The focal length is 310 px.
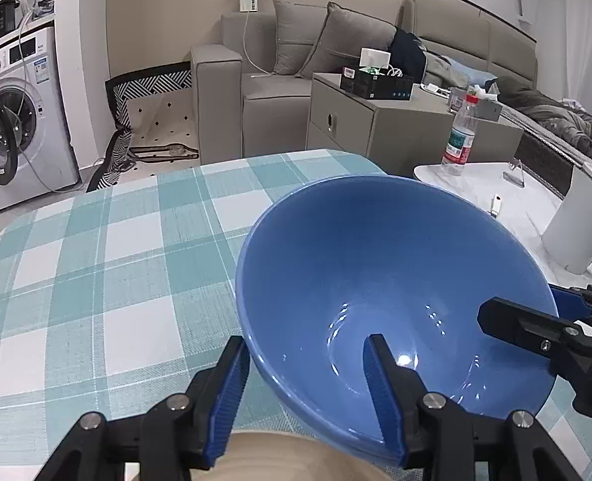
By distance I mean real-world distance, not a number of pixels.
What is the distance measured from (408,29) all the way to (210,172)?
81.39 inches

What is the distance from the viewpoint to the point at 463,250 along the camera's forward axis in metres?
0.183

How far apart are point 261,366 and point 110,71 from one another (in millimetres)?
2046

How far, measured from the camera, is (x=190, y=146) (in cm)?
157.2

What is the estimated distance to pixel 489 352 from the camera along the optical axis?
147mm

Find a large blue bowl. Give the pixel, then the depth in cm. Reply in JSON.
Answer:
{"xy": [391, 280], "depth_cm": 20.4}

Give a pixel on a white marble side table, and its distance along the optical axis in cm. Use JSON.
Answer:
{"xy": [526, 210], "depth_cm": 65.8}

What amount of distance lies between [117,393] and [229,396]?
0.611 feet

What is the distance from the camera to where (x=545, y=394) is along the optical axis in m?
0.089

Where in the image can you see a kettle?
(586, 220)

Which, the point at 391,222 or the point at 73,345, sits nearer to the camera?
the point at 391,222

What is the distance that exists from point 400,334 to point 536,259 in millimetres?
539

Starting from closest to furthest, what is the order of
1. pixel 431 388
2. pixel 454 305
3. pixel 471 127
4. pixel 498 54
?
1. pixel 431 388
2. pixel 454 305
3. pixel 471 127
4. pixel 498 54

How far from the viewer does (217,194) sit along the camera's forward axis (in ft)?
1.389

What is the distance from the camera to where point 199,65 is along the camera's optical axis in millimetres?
985

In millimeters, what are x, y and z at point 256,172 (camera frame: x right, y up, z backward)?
(-62, 107, -475)

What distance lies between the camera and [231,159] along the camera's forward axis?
1.317 metres

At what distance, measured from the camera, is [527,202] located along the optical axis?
0.701 metres

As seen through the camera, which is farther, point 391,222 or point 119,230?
point 119,230

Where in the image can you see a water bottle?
(458, 135)

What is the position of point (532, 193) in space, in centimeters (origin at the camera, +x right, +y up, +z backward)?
(74.0, 16.4, -75.4)
